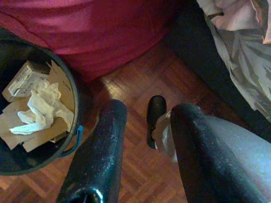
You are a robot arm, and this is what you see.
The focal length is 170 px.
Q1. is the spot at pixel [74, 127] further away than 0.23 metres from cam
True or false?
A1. True.

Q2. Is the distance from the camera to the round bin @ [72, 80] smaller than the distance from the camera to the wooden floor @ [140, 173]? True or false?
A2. True.

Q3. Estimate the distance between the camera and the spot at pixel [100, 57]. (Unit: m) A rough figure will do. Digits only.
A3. 0.46

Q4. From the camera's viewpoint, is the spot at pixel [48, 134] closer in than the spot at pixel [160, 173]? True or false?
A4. True.

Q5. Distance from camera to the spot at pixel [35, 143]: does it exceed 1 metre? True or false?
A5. False.

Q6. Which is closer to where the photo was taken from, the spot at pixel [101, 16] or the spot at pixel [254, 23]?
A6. spot at pixel [254, 23]

